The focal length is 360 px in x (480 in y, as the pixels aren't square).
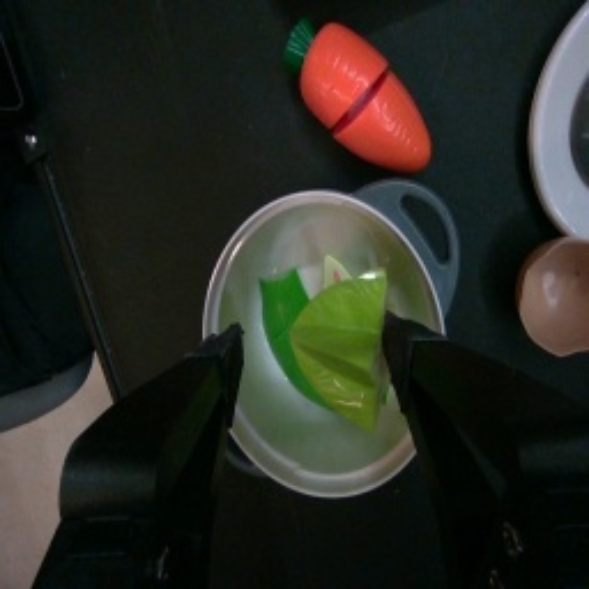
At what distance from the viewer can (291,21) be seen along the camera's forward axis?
0.807 ft

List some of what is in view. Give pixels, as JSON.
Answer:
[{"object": "white pot", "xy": [240, 274]}, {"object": "orange carrot", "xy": [360, 104]}]
